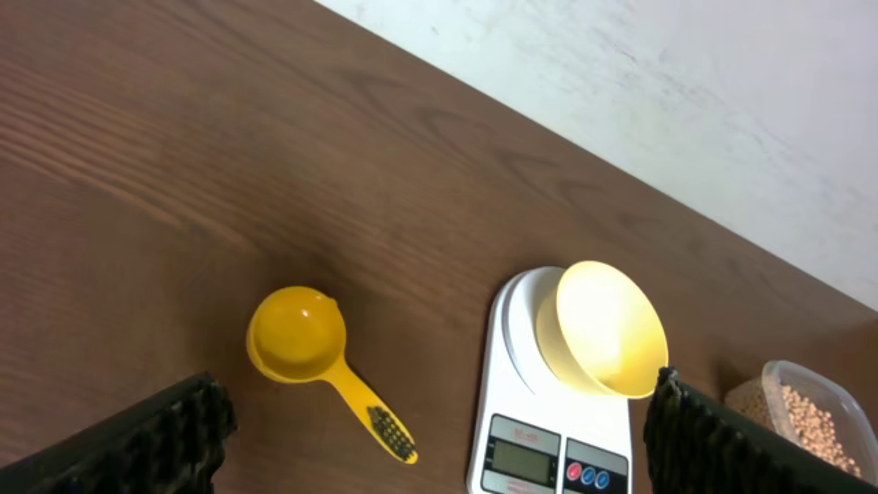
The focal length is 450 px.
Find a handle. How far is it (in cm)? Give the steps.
Pixel: (382, 424)
Endpoints: (332, 368), (415, 460)
Span in the image = sqrt((415 - 332)^2 + (460 - 368)^2) = 124 px
True span: about 9.2 cm
Depth = focal length * true span / span in the image = 450 * 9.2 / 124 = 33.4 cm
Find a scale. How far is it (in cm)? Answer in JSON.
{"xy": [553, 432], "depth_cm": 36.3}
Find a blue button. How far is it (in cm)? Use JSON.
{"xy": [590, 472], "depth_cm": 36.4}
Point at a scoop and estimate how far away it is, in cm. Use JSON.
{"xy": [297, 335], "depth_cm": 31.4}
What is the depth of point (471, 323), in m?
0.407
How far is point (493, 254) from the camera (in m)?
0.462
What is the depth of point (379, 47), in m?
0.546
